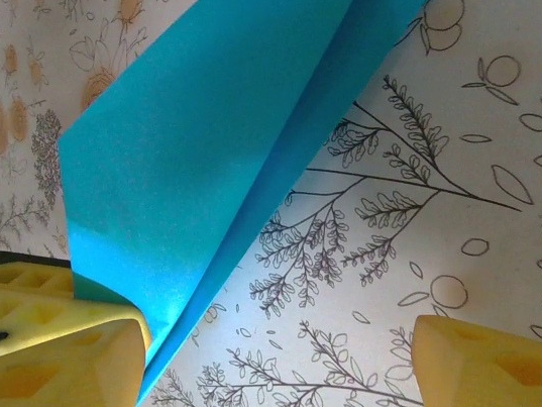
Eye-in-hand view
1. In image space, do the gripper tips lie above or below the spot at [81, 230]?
Below
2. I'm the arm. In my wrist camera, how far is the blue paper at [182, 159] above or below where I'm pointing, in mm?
Up: 35 millimetres
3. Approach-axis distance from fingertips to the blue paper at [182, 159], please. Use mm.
Approx. 26 millimetres
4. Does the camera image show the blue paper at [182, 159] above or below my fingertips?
Above
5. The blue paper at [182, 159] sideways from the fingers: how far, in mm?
Left: 24 millimetres
